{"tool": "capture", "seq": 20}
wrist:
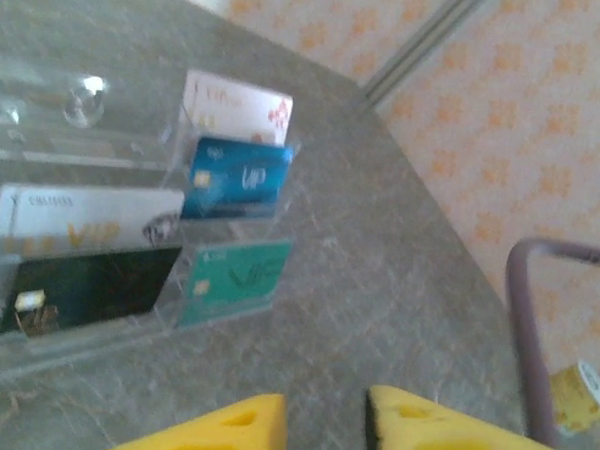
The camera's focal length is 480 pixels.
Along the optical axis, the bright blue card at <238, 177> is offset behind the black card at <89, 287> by 72 millimetres.
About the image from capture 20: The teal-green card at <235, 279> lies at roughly 319 millimetres from the camera.
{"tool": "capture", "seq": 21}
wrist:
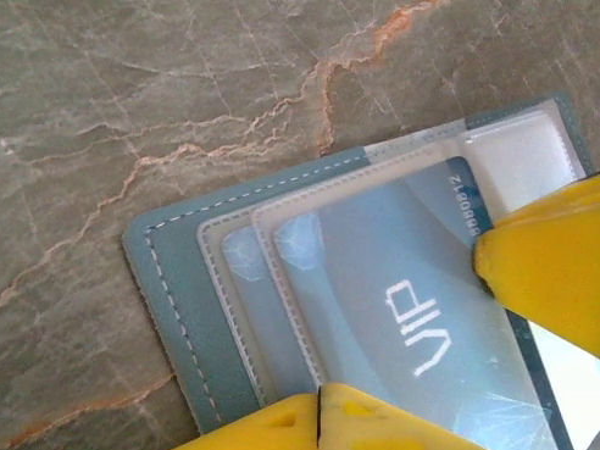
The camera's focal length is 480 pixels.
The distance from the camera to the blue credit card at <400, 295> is 113 millimetres.
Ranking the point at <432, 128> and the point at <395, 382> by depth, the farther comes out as the point at <432, 128>.
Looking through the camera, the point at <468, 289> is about 123 millimetres away.
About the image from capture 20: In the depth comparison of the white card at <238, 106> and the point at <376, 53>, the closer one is the white card at <238, 106>.
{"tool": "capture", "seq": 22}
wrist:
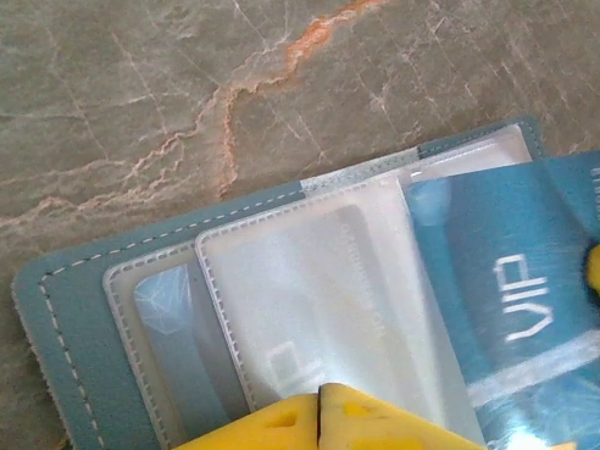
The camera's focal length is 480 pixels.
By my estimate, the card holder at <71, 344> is 81 millimetres from the camera.
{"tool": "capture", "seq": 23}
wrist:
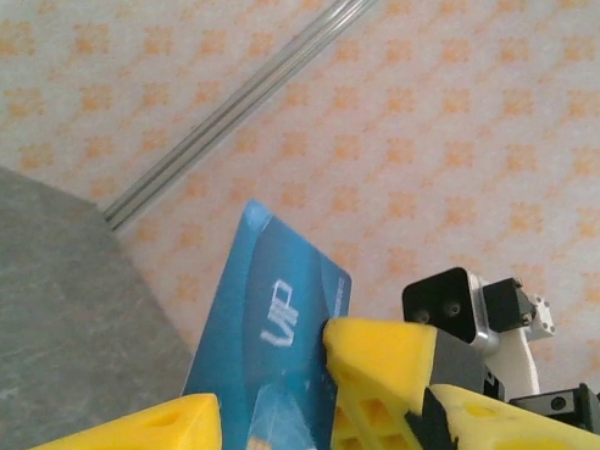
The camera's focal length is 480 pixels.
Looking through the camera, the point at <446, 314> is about 232 millimetres away.
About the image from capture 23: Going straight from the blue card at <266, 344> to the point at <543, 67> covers 785 millimetres.
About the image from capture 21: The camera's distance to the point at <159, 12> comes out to 104 millimetres.
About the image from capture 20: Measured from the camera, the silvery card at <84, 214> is 226 millimetres away.
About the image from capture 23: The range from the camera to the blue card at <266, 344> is 139 millimetres.
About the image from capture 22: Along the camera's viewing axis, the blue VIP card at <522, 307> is 115 millimetres out.
